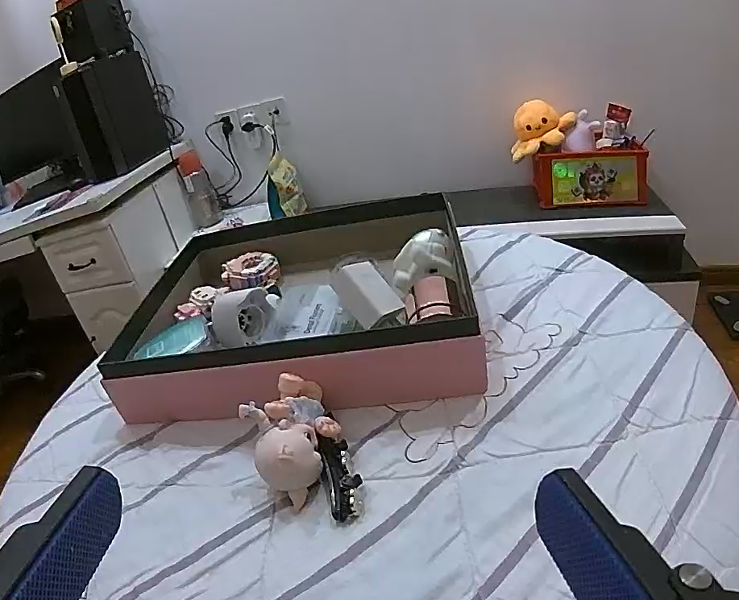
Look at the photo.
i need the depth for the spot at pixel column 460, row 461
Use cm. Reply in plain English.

From the lens, the spot at pixel column 460, row 461 is about 27.5 centimetres away.

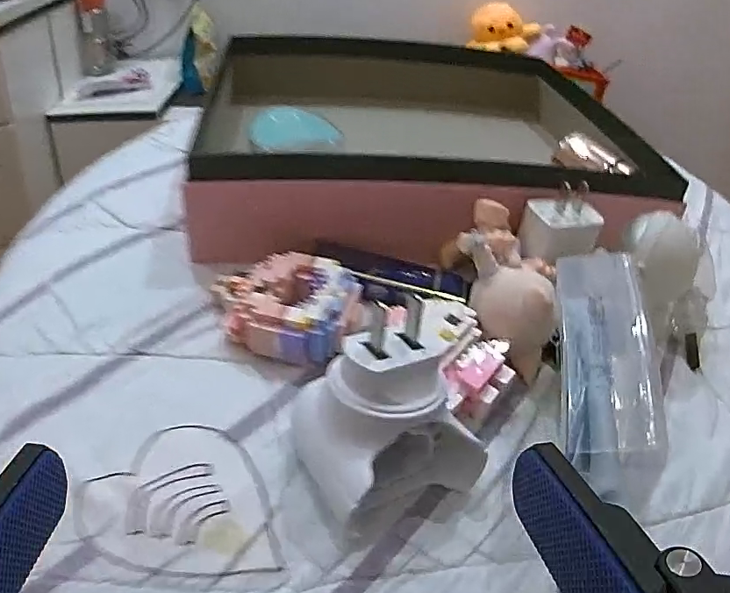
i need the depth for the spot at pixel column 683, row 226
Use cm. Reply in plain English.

From the lens, the spot at pixel column 683, row 226 is about 22.8 centimetres away.

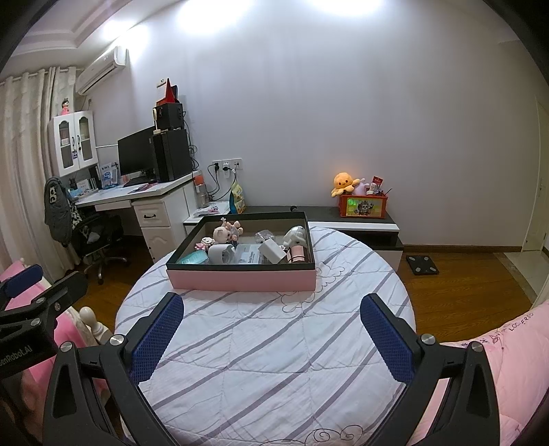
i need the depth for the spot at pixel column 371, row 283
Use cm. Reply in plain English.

From the lens, the spot at pixel column 371, row 283 is about 35.7 centimetres away.

